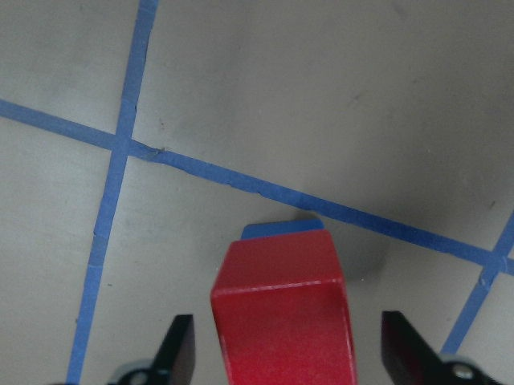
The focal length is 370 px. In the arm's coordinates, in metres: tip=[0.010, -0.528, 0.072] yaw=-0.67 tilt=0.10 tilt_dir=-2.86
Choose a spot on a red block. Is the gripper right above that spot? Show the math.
Red block: at (279, 301)
Spot straight below the gripper: (286, 327)
Error right in the image ~ -0.002 m
Error up in the image ~ 0.025 m
Image right, in the arm's axes = (cos(yaw), sin(yaw)) = (cos(-0.67), sin(-0.67)) = (0.784, -0.621)
Image up, in the arm's axes = (-sin(yaw), cos(yaw)) = (0.621, 0.784)
Move = error right * image right + error up * image up = -0.002 * (0.784, -0.621) + 0.025 * (0.621, 0.784) = (0.014, 0.021) m
Goal = tip + move = (0.010, -0.528) + (0.014, 0.021) = (0.024, -0.507) m
Distance to move = sqrt(0.014**2 + 0.021**2) = 0.025 m
Lined up (within 0.02 m)? 0.025 >= 0.02, so no
